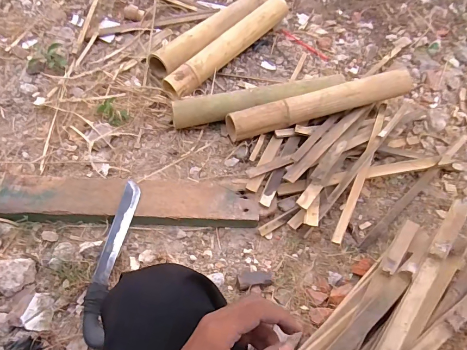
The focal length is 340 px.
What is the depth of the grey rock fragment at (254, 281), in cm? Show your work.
Edges: (236, 282), (272, 277)
True span ≈ 8.3 cm
Span in the image = √((272 − 236)² + (282 − 277)²) = 36 px
Depth = focal length × true span ÷ span in the image = 340 × 8.3 ÷ 36 = 78.4 cm
